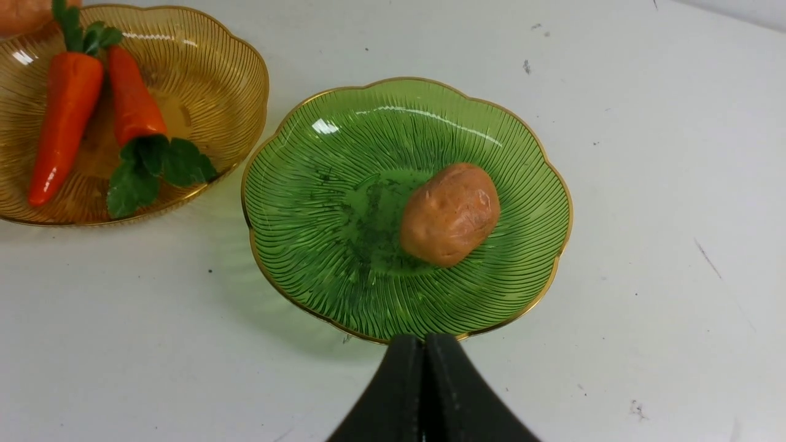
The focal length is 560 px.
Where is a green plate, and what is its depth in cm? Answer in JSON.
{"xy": [366, 139], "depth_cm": 49.3}
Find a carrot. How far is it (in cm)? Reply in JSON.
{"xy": [75, 77], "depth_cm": 46.5}
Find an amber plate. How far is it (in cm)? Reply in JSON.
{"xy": [203, 68], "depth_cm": 52.2}
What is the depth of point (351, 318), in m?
0.40
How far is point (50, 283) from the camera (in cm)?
40.7
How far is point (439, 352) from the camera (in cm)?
10.4
